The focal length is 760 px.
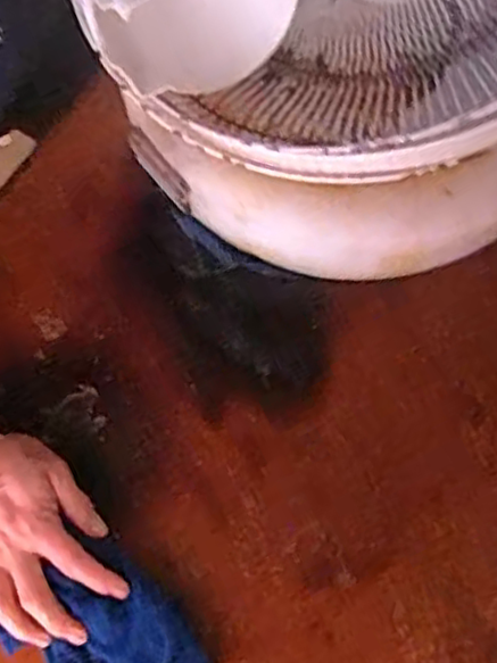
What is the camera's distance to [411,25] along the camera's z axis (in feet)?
1.78

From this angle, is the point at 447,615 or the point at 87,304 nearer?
the point at 447,615

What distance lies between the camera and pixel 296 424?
0.65m

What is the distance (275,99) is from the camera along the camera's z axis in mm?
560

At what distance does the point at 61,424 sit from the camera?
643mm

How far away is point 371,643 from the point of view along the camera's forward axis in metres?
0.60

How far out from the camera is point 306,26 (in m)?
0.57

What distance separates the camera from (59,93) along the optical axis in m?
0.70

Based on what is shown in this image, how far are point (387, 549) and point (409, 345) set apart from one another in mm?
174

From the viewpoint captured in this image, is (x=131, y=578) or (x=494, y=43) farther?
(x=131, y=578)

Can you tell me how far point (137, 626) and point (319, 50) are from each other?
45.4 centimetres

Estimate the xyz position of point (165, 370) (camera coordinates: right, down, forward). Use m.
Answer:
(-0.072, 0.034, 0.664)

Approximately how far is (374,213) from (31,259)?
0.30 metres

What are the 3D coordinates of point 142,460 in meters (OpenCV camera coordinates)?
(-0.089, 0.108, 0.639)

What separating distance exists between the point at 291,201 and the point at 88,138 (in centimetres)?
22.4

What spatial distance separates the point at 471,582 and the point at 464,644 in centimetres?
4.7

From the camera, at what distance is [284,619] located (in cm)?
60.5

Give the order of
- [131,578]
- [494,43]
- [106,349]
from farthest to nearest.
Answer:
1. [106,349]
2. [131,578]
3. [494,43]

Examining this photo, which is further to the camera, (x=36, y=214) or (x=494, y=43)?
(x=36, y=214)

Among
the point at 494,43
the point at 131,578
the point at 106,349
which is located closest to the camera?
the point at 494,43

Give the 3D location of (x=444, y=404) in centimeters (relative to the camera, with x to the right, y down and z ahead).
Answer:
(16.6, 6.2, 65.1)

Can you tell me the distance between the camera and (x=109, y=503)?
0.63 meters

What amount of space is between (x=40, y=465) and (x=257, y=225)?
0.25 metres
